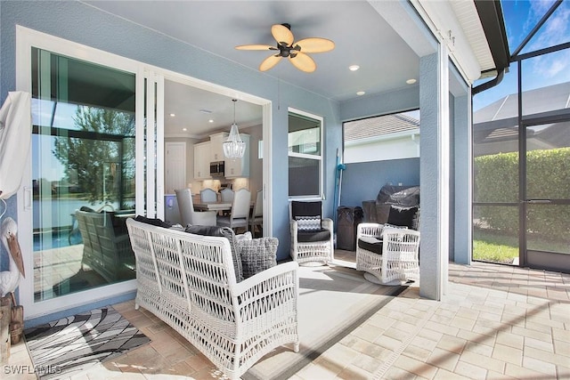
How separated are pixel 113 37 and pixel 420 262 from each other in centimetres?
388

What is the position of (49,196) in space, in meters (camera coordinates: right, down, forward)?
(-2.08, 0.06, 2.45)

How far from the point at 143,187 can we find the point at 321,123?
3.49 meters

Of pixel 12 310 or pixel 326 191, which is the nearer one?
pixel 12 310

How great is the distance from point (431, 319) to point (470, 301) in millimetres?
725

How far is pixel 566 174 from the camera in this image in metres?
3.59

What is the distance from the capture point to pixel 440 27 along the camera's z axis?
2.80m

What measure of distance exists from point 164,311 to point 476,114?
502cm

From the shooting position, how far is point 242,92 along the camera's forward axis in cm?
393

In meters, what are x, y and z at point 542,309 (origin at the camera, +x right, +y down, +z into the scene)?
(2.45, 1.14, 2.64)

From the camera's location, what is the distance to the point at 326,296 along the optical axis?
2.94 m

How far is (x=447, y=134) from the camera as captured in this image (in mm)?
3049

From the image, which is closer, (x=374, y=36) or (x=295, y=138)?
(x=374, y=36)

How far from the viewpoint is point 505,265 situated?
13.4ft

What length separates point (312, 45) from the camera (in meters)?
2.75

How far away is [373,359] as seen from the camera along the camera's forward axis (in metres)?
1.86

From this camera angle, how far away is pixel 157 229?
6.53ft

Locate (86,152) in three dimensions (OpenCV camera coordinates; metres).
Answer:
(-1.91, -0.36, 2.67)

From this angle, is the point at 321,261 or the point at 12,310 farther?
the point at 321,261

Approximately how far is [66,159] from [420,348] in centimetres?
334

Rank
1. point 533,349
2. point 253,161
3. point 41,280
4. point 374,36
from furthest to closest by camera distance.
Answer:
point 253,161, point 374,36, point 41,280, point 533,349

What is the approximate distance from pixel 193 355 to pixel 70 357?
0.83 m

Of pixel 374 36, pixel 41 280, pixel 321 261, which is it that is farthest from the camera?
pixel 321 261
